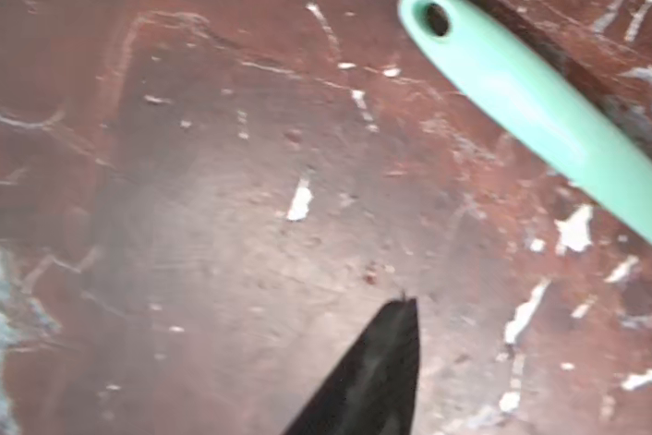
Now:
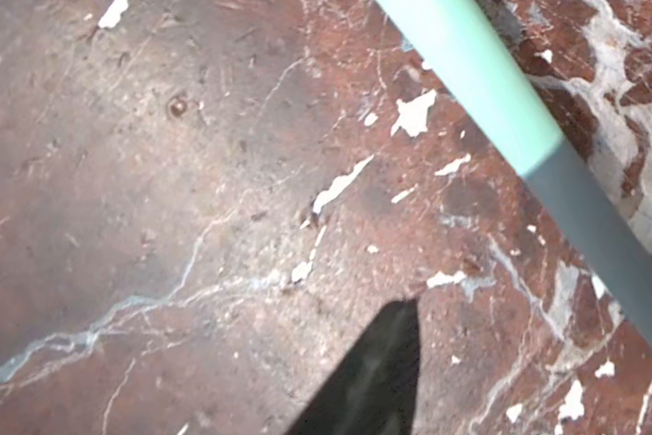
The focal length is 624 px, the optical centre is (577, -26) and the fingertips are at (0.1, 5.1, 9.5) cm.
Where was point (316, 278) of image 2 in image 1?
[524, 405]
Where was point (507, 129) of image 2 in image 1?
out of view
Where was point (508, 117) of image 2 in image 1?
out of view
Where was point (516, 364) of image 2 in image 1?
out of view
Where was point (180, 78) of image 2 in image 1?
[367, 248]
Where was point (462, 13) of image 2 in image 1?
[595, 129]
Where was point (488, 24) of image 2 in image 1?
[619, 132]
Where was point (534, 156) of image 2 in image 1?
out of view
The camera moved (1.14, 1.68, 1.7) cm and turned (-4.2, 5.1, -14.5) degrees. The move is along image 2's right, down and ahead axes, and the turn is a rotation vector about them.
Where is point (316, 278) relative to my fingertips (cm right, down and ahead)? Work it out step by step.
Match in image 1: (524, 405)
Lens distortion: small, but non-square pixels can throw off triangulation
Depth by eye ≈ 16.3 cm
Right of the camera ≈ -6.8 cm
Down from the camera ≈ 7.4 cm
From the fingertips = (right, down, depth) − fingertips = (-6.8, 7.4, 16.3) − (0.1, 5.1, 9.5) = (-6.9, 2.3, 6.8) cm
Would closing now pinch that exact spot? no
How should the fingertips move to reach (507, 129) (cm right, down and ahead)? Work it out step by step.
Match in image 1: out of view, so can't triangulate
Depth by eye ≈ 15.8 cm
Right of the camera ≈ -1.8 cm
Down from the camera ≈ 3.7 cm
From the fingertips = (right, down, depth) − fingertips = (-1.8, 3.7, 15.8) − (0.1, 5.1, 9.5) = (-1.9, -1.4, 6.3) cm
Would closing now pinch that exact spot? no
